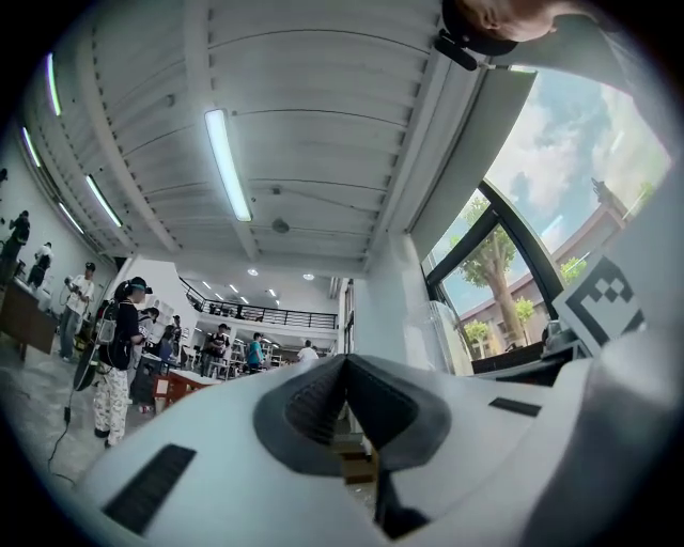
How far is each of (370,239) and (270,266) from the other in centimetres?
166.0

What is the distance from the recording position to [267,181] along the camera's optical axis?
1.576 meters

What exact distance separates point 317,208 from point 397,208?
95.4cm

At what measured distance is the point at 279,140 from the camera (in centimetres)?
121.3

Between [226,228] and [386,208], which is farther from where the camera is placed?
[226,228]

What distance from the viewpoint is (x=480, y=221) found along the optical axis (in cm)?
84.2

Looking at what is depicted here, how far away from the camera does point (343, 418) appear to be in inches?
84.89

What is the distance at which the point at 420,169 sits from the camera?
47.46 inches

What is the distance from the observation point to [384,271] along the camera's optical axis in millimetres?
1932

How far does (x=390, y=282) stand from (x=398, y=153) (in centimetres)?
134.0

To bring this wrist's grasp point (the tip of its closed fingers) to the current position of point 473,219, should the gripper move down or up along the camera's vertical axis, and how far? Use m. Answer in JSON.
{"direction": "up", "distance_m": 0.460}

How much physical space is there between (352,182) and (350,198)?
0.207 meters

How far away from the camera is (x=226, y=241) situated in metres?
2.423

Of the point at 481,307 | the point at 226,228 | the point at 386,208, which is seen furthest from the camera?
the point at 226,228

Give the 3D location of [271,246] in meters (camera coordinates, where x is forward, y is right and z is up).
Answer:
(2.522, -1.164, 0.479)

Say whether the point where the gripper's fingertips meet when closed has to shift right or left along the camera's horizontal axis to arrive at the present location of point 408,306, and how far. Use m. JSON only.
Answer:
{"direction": "right", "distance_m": 0.555}

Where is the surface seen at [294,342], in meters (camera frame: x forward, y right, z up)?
(3.966, -1.257, -1.778)

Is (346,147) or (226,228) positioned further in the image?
(226,228)

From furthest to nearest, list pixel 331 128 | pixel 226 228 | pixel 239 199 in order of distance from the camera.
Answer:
pixel 226 228 > pixel 239 199 > pixel 331 128

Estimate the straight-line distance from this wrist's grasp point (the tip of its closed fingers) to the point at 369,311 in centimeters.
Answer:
243.2

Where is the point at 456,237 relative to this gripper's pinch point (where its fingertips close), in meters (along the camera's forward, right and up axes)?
(1.041, 0.940, 0.363)

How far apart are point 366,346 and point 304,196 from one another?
7.692ft

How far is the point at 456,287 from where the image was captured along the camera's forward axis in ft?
3.913

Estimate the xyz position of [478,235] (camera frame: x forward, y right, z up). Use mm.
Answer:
(884, 920, 268)

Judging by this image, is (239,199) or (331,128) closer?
(331,128)

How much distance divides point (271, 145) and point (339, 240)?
1523mm

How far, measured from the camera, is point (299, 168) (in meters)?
1.472
